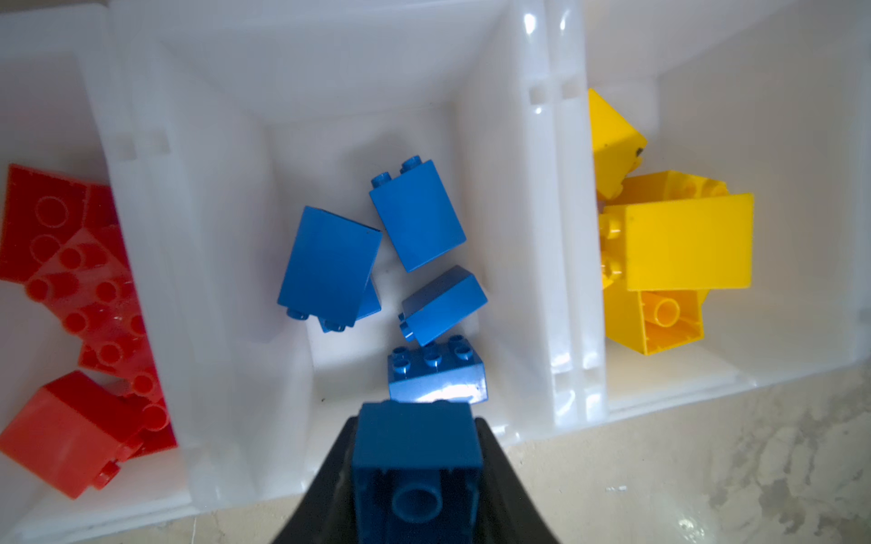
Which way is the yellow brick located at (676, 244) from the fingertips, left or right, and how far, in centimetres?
right: 9.8 cm
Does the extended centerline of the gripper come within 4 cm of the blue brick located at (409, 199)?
no
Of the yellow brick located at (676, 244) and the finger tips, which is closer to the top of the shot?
the yellow brick located at (676, 244)
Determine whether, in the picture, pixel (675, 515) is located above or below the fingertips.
below
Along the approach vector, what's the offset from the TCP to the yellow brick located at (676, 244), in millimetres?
42 mm
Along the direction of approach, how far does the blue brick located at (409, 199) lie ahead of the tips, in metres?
0.073 m
